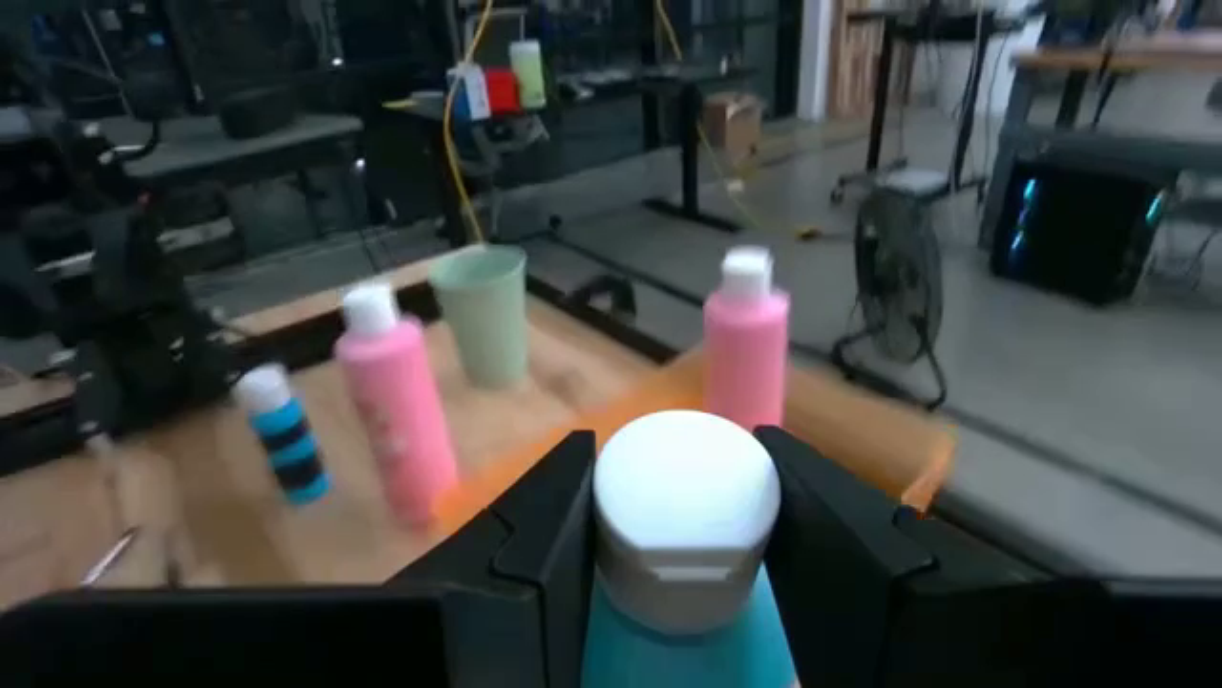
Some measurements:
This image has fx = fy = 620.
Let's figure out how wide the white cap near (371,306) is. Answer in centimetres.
The breadth of the white cap near (371,306) is about 3 cm.

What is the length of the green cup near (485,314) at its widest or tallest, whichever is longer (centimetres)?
Measured along its longest side, the green cup near (485,314) is about 12 cm.

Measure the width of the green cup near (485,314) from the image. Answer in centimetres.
Measured across, the green cup near (485,314) comes to 7 cm.

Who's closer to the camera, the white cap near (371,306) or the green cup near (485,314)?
Between the white cap near (371,306) and the green cup near (485,314), the one that comes first in depth is the white cap.

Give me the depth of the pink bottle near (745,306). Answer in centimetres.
From the viewpoint of this photo, the pink bottle near (745,306) is 36 cm away.

